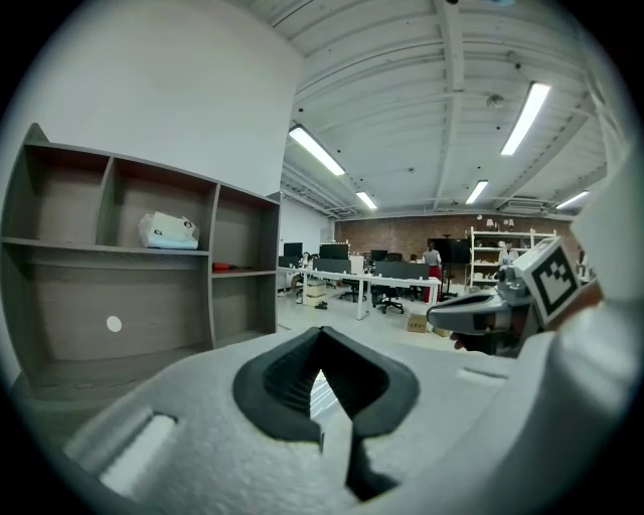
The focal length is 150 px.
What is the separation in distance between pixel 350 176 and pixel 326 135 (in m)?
1.342

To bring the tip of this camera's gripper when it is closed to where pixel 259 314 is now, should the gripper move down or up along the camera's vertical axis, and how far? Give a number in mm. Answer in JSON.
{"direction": "down", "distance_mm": 223}

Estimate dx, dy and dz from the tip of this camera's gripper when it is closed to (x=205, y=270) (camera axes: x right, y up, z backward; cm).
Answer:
(-34.8, 0.4, -27.2)

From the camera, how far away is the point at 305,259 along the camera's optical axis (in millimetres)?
3221

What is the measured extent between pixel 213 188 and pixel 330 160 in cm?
200.1

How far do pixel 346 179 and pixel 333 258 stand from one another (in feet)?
5.886

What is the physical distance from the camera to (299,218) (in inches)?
176.47

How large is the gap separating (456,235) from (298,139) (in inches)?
194.87

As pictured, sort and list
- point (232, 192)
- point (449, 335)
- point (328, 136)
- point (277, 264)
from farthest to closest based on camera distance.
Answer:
point (328, 136) → point (449, 335) → point (277, 264) → point (232, 192)

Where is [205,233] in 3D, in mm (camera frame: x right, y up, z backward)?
(-349, 58, -392)

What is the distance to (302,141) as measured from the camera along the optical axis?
1577 millimetres

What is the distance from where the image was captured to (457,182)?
260.5cm

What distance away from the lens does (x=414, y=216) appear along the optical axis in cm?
439.7

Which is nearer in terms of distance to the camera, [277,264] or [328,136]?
[277,264]

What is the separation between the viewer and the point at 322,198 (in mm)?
4332

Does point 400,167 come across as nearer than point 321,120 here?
No

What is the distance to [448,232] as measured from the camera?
3861 millimetres

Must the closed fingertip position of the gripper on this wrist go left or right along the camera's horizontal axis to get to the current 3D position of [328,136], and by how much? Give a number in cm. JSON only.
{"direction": "right", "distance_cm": 9.4}

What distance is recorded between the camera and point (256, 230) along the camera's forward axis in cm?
63.3

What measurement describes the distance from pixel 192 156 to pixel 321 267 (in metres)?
2.551

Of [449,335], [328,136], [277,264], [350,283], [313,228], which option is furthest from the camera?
[313,228]

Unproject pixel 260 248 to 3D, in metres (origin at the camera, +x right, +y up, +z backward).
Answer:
(-0.269, 0.019, -0.637)

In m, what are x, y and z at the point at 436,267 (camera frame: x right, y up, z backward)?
(2.524, -0.306, -2.896)

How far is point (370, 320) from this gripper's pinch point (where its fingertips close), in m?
2.612

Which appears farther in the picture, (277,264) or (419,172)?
(419,172)

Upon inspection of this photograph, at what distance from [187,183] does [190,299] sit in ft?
1.231

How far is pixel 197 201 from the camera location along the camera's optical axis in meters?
0.424
